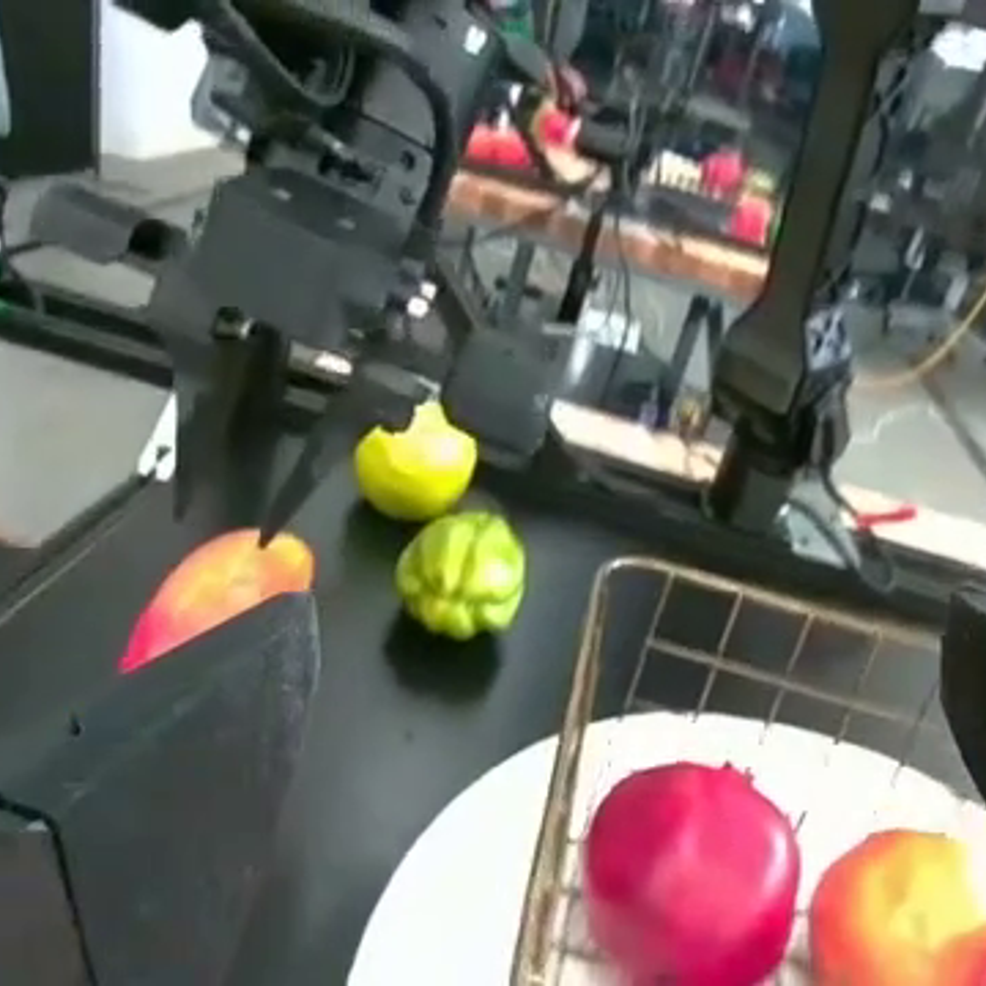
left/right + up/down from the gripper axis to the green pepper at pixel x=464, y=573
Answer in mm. It's 59 mm left and 140 mm down.
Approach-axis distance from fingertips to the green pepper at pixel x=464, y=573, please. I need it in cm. About 30.1 cm.
